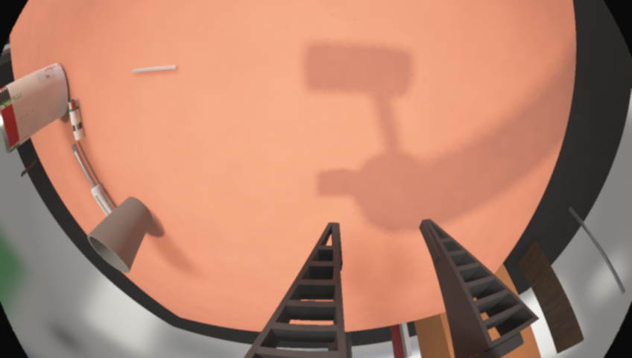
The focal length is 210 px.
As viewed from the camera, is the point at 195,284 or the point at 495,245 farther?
the point at 195,284

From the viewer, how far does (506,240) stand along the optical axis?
0.794ft

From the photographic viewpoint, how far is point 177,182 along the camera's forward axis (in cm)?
18.3

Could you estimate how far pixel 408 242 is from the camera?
0.228 metres

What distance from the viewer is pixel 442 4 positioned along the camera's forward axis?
0.092 m

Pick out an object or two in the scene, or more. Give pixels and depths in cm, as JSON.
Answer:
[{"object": "cup", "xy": [121, 233], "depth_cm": 15.6}, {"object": "screwdriver", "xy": [96, 189], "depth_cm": 17.7}]

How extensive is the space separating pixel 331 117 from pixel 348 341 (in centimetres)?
159.6

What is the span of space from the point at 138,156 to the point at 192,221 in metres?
0.098

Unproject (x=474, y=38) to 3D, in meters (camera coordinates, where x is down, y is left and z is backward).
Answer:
(-0.107, -0.120, -0.102)

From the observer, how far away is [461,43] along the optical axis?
107 mm

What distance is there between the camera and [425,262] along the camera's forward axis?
0.256 m

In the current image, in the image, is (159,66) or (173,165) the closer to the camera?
(159,66)

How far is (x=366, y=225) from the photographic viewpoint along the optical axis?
21.0 cm

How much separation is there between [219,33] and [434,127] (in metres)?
0.176

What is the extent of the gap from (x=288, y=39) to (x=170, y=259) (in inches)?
13.96

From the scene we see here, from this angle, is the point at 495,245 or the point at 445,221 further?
the point at 495,245

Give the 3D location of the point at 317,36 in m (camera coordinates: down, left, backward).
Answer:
(-0.092, -0.001, -0.115)

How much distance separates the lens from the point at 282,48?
11.9cm
